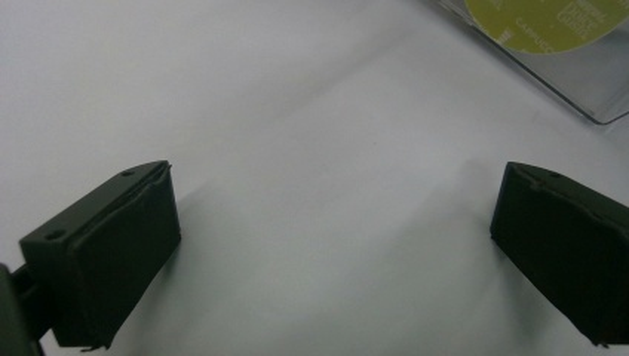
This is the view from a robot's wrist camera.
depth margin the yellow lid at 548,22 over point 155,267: 27 mm
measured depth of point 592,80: 117 mm
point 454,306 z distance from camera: 86 mm
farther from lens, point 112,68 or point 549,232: point 112,68
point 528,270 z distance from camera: 75 mm
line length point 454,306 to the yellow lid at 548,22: 92 mm
